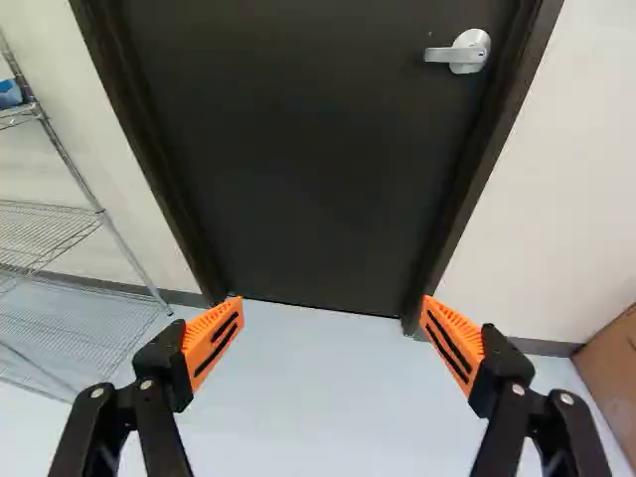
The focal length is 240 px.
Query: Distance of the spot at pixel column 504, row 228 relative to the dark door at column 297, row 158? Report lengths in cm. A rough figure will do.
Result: About 66 cm apart.
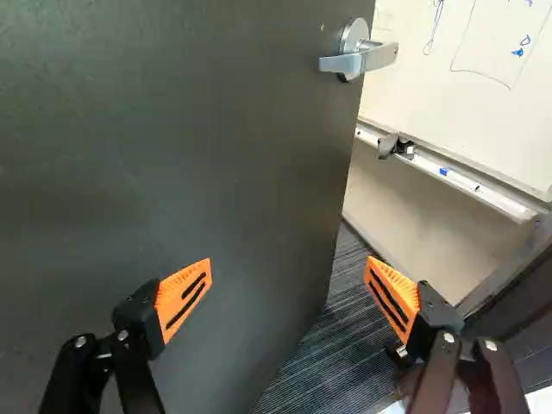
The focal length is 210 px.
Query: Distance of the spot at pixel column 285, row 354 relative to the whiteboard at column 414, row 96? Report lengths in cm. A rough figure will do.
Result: About 108 cm apart.
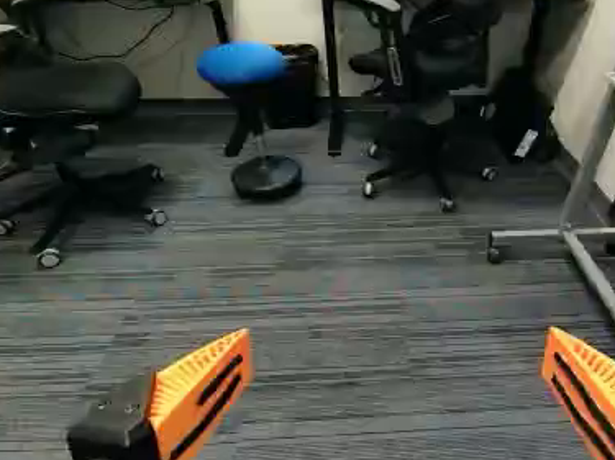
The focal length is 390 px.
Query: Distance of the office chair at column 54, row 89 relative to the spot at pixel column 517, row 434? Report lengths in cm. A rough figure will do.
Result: About 183 cm apart.
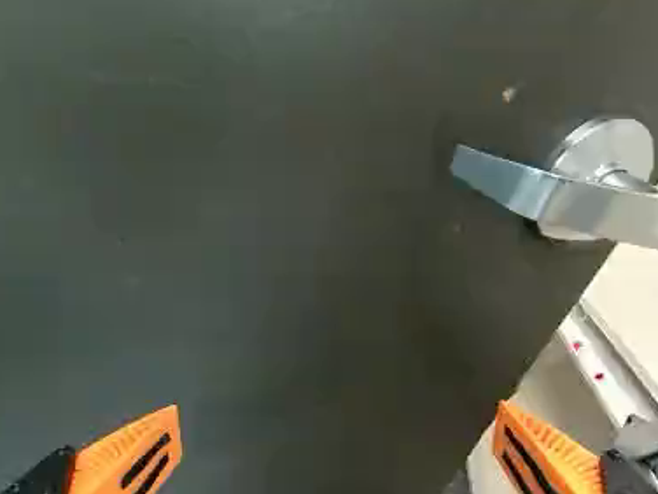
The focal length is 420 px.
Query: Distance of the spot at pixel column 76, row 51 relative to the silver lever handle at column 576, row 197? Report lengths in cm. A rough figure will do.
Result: About 23 cm apart.
